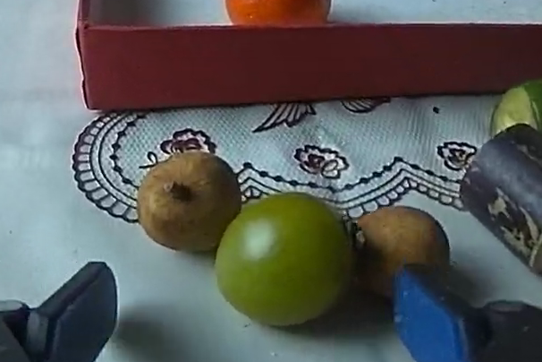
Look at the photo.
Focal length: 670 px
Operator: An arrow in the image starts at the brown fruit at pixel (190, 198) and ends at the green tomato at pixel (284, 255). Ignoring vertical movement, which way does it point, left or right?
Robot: right
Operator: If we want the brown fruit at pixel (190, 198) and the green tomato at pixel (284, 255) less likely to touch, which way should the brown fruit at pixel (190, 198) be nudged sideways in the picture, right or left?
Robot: left
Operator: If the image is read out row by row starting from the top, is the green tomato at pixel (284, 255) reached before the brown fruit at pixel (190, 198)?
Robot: no
